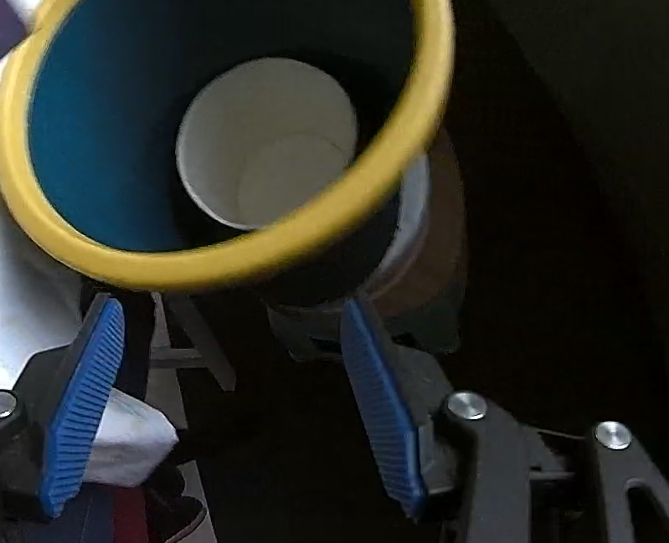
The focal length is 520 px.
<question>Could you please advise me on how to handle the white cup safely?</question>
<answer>Grip it gently by its sides so that its wall doesn't get squashed.</answer>
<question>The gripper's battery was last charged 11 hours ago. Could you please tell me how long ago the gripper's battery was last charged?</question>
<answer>It was last charged 11 hours ago.</answer>
<question>Looking at this photo, what's the depth of the white paper cup at pixel (266, 139)?</question>
<answer>37.3 cm.</answer>
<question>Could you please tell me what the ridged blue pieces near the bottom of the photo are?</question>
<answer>They are the fingertips of the gripper.</answer>
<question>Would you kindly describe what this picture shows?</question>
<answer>A gripper with two ridged blue fingertips is near a round, open object with a yellow rim and a blue inside, through which a white cup can be seen, with a dark area around them.</answer>
